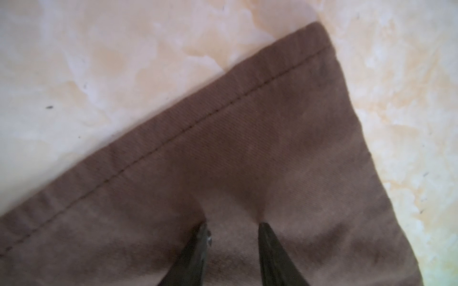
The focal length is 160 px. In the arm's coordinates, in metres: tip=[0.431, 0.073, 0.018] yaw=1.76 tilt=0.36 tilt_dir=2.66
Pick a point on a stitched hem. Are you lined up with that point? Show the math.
Stitched hem: pixel (226, 105)
Where the gripper would land: (230, 228)
Gap right in the image ≈ -0.002 m
Gap up in the image ≈ 0.069 m
Image right, in the arm's axes = (cos(yaw), sin(yaw)) = (cos(1.76), sin(1.76)) = (-0.188, 0.982)
Image up, in the arm's axes = (-sin(yaw), cos(yaw)) = (-0.982, -0.188)
Move = gap right * image right + gap up * image up = -0.002 * (-0.188, 0.982) + 0.069 * (-0.982, -0.188) = (-0.067, -0.015) m
New position = tip + move = (0.431, 0.073) + (-0.067, -0.015) = (0.364, 0.058) m
Length of the move = sqrt((-0.067)^2 + (-0.015)^2) = 0.069 m
Lined up (within 0.02 m)? 0.069 >= 0.02, so no
